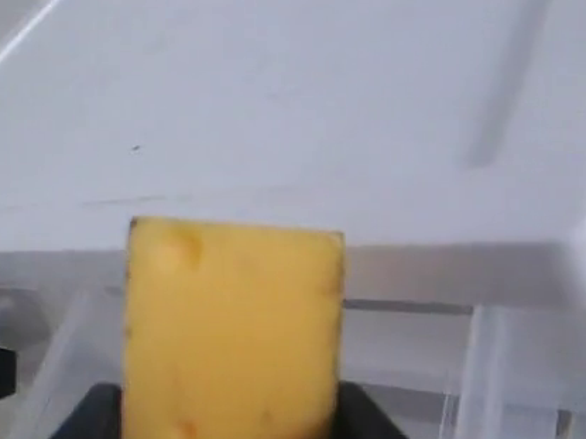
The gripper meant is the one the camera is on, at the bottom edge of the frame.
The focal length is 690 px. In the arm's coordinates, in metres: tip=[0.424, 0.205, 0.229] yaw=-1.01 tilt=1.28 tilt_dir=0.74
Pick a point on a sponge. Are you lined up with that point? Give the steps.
Sponge: pixel (230, 364)
Going straight down, the gripper lands at: (227, 432)
Gap right in the picture ≈ 0.012 m
Gap up in the picture ≈ -0.005 m (measured in the arm's xy plane; from this camera angle, the point appears above the landing spot)
Picture right, in the arm's axes = (cos(yaw), sin(yaw)) = (cos(-1.01), sin(-1.01)) = (0.532, -0.847)
Picture up, in the arm's axes = (-sin(yaw), cos(yaw)) = (0.847, 0.532)
Move = gap right · picture right + gap up · picture up = 0.012 · (0.532, -0.847) + (-0.005) · (0.847, 0.532) = (0.002, -0.013) m
Goal = tip + move = (0.424, 0.205) + (0.002, -0.013) = (0.426, 0.192) m
Distance to move = √(0.002² + (-0.013)²) = 0.013 m
Lined up (within 0.02 m)? 0.013 < 0.02, so yes
